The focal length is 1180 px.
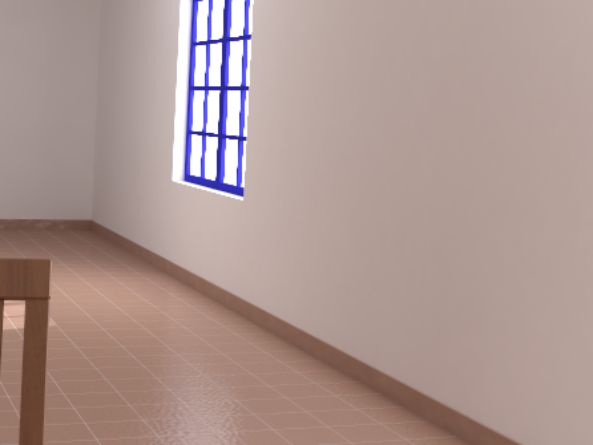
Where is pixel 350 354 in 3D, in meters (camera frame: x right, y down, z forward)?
(0.27, 0.65, 5.88)

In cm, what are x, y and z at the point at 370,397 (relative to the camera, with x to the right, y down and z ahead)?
(34, 79, 544)

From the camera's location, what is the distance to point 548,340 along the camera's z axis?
4.25m

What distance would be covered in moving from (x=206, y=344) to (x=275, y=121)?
138cm

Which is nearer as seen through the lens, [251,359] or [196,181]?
[251,359]

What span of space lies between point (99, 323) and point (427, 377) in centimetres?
248

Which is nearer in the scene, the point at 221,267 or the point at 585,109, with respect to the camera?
the point at 585,109

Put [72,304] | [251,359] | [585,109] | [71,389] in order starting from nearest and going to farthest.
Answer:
[585,109] → [71,389] → [251,359] → [72,304]

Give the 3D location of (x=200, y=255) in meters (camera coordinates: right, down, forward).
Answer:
(-0.67, 0.23, 8.31)

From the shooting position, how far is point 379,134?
5.58 meters

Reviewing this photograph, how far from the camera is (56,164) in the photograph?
1168 cm

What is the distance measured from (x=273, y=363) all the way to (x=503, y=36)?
90.2 inches

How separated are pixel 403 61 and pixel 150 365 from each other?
6.39 ft

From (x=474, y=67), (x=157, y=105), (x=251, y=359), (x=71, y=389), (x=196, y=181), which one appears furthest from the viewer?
(x=157, y=105)

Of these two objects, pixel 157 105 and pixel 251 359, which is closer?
pixel 251 359

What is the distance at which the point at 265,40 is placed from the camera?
7.10 m

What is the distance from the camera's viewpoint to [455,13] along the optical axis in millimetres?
4894

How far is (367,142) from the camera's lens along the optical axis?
5.70 m

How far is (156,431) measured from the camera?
4.72 m

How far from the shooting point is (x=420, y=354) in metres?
5.17

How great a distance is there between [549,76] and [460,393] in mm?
1387

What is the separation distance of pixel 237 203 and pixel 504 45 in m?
3.30

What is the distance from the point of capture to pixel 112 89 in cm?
1109
